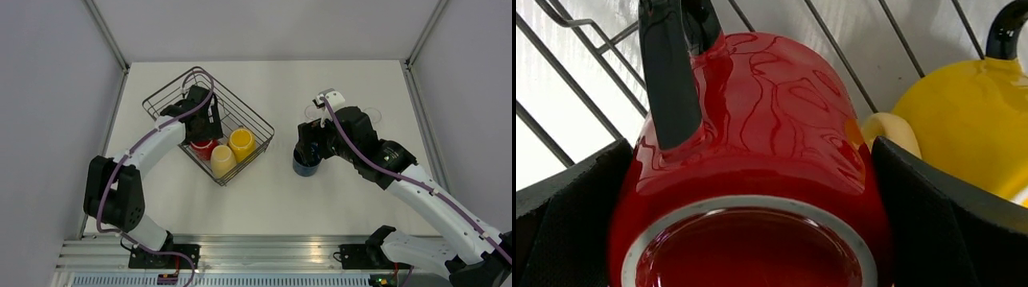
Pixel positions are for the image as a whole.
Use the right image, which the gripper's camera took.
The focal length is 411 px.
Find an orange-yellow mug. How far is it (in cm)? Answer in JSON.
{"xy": [999, 126], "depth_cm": 15.2}
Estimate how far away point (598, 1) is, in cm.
21.4
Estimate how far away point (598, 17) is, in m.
0.216
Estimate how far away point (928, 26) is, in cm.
22.4
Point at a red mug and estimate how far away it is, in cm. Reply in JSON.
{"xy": [759, 146], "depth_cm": 10.2}
